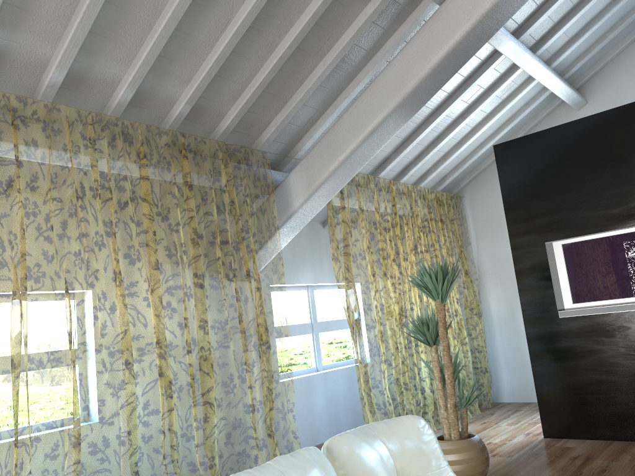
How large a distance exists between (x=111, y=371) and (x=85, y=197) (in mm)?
2586

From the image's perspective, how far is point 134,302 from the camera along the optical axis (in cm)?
843

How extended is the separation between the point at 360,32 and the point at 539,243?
93.6 inches

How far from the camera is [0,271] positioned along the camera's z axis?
25.2 ft

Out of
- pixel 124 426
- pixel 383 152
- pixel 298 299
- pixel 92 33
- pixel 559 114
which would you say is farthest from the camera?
pixel 124 426

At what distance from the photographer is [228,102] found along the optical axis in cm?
395

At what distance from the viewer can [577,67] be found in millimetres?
5764

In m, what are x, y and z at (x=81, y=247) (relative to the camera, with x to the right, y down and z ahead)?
(-3.40, 0.14, 7.93)

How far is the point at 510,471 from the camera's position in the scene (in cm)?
384

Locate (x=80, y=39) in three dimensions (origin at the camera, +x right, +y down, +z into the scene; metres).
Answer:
(-1.27, -1.07, 2.96)

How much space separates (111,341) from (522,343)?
567 cm

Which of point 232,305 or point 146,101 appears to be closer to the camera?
point 146,101

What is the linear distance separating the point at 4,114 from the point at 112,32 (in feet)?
19.8

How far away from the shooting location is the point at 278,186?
4.62 meters

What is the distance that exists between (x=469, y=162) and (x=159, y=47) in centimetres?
426

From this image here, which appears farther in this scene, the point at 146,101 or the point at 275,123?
the point at 275,123

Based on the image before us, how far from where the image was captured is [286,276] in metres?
5.57

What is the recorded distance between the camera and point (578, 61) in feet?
18.7

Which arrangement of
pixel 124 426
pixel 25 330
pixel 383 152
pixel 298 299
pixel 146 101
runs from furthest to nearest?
pixel 25 330, pixel 124 426, pixel 298 299, pixel 383 152, pixel 146 101

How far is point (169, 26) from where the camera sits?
3138 mm

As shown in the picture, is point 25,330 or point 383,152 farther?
point 25,330

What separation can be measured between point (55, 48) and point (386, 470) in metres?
2.73

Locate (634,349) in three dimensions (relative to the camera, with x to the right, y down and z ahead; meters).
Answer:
(2.45, 0.86, 4.26)
